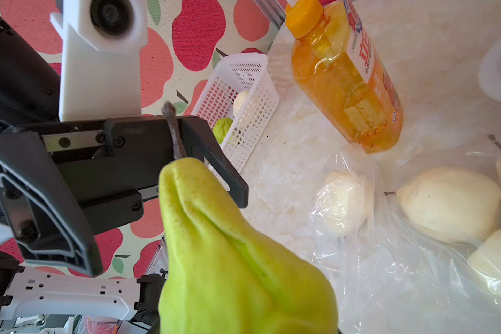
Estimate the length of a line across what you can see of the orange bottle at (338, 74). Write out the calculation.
Real size ~ 9.8 cm
Opposite edges: (304, 91), (378, 55)
Apparent size = sqrt((378 - 304)**2 + (91 - 55)**2) = 82 px
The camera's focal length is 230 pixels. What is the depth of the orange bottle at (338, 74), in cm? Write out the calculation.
Distance = focal length * real size / apparent size = 230 * 9.8 / 82 = 27.5 cm
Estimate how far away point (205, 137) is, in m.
0.16
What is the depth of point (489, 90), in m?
0.20
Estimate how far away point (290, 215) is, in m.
0.44
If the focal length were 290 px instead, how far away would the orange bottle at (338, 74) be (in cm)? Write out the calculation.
Distance = focal length * real size / apparent size = 290 * 9.8 / 82 = 34.7 cm
